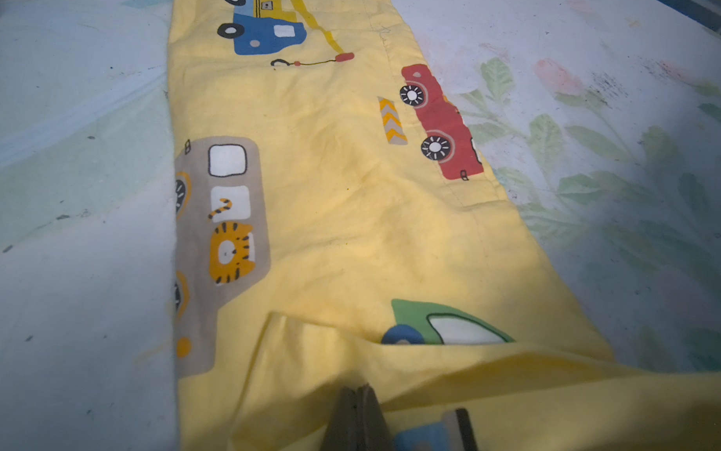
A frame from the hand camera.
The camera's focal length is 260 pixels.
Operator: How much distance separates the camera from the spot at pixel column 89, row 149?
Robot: Around 13.4 cm.
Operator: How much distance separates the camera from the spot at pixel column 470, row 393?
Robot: I'd estimate 9.8 cm.
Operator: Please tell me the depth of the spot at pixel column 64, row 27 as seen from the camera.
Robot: I'd estimate 17.5 cm.
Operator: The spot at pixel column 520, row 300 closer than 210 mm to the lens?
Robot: yes
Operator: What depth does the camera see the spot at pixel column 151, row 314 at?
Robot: Looks like 10.3 cm.
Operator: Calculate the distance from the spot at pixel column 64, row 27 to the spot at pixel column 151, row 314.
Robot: 20.3 cm or so.
